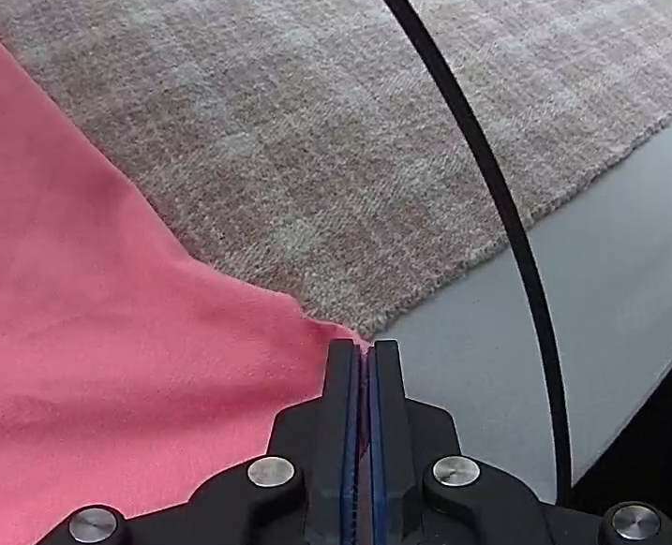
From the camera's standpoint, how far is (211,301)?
0.460 ft

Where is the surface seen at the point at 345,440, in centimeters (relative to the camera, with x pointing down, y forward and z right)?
(2.8, 9.2, 0.1)

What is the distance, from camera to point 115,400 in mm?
125

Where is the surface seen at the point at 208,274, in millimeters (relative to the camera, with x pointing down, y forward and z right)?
(1, 143, -32)

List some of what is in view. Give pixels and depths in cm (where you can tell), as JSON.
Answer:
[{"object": "black cable", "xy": [454, 96]}, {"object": "table", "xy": [657, 245], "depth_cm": 18.9}]

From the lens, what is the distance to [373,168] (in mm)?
185

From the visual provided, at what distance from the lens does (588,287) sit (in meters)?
0.175

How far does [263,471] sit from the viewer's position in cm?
8.1

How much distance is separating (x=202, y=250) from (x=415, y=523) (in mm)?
105

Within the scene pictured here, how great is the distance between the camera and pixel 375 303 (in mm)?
160

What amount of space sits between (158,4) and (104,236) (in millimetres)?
114

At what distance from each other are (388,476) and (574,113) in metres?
0.189

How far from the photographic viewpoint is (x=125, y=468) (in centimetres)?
12.1

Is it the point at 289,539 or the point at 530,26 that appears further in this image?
the point at 530,26

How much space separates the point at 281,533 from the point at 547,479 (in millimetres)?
95

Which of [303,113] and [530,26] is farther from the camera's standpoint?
[530,26]

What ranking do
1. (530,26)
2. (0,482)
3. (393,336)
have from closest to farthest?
1. (0,482)
2. (393,336)
3. (530,26)

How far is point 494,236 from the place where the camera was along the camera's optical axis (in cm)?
17.8
